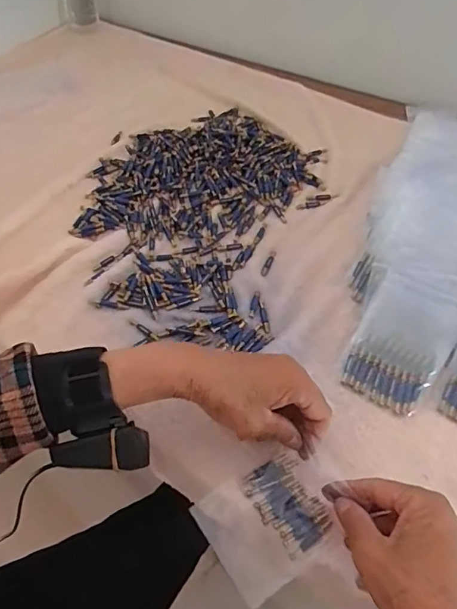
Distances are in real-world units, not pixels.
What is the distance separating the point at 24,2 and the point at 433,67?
1079mm

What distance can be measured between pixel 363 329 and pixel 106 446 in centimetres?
26.8

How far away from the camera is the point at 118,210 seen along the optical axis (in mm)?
573

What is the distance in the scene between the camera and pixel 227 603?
96.1cm

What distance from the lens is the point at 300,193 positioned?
0.63m

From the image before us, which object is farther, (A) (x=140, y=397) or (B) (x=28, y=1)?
(B) (x=28, y=1)

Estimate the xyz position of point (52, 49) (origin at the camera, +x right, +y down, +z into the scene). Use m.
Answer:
(-0.340, -0.489, 0.865)

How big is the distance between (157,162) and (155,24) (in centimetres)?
55.8

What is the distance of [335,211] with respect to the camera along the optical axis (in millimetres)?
612

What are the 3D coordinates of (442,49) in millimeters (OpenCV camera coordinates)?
(562, -682, 1334)

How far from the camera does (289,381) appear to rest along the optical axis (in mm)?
354

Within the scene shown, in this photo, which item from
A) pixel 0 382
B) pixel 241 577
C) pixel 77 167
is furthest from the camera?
pixel 77 167

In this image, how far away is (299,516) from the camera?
370 mm

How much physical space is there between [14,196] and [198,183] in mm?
239

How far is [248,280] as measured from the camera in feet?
1.72

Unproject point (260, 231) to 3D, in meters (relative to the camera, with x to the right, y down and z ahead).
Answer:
(0.034, -0.089, 0.579)

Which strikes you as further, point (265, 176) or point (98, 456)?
point (265, 176)

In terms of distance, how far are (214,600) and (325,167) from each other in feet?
2.82

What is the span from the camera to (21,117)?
70.9 centimetres

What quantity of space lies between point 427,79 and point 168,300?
1.26 meters

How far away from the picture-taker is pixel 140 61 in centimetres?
80.7

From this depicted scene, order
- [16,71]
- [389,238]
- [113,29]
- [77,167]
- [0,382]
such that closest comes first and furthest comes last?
1. [0,382]
2. [389,238]
3. [77,167]
4. [16,71]
5. [113,29]

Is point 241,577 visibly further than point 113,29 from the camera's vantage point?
No
